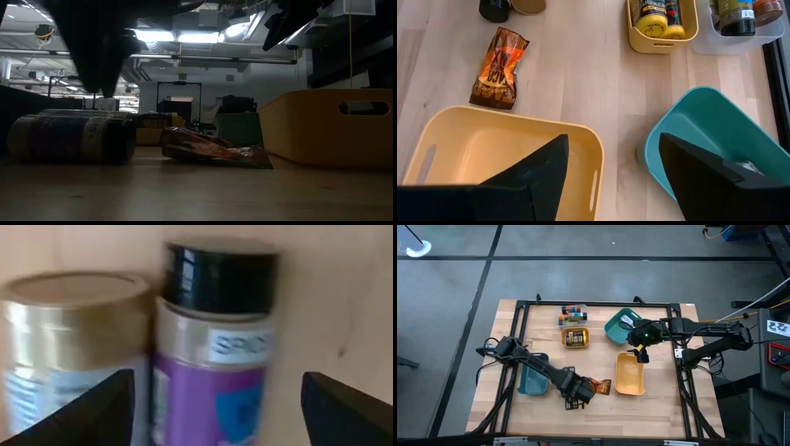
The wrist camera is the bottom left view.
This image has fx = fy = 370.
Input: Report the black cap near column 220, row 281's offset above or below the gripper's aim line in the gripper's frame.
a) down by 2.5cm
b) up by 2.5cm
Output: b
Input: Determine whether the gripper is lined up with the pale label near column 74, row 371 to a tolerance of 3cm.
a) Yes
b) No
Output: b
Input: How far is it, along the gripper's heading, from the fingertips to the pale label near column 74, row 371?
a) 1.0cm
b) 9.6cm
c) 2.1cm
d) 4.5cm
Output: c
